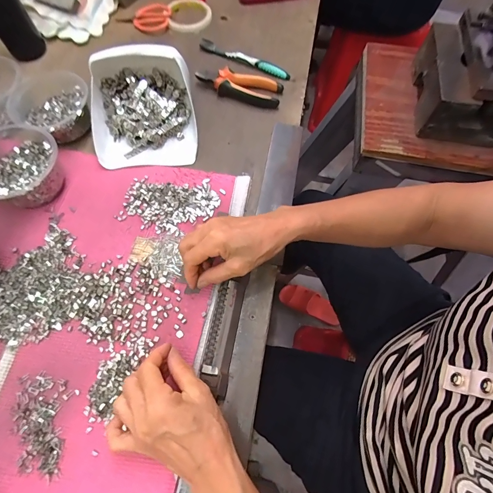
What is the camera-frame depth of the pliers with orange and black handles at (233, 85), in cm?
52.5
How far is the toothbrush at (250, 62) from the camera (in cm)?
55.8
